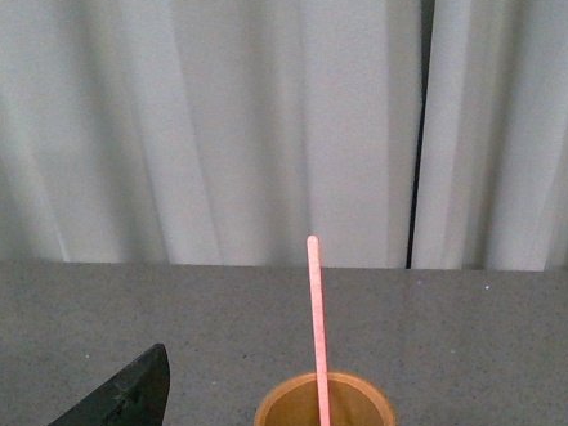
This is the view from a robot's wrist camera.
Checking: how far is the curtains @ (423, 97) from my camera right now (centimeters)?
57.0cm.
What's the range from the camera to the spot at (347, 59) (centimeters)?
53.5cm.
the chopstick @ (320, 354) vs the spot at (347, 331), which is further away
The spot at (347, 331).
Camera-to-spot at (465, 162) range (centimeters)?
57.9cm.
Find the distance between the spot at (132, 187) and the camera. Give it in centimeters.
70.0cm.
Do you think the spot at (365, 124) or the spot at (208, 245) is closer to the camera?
The spot at (365, 124).
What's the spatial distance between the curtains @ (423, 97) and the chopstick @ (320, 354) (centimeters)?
36.8cm.
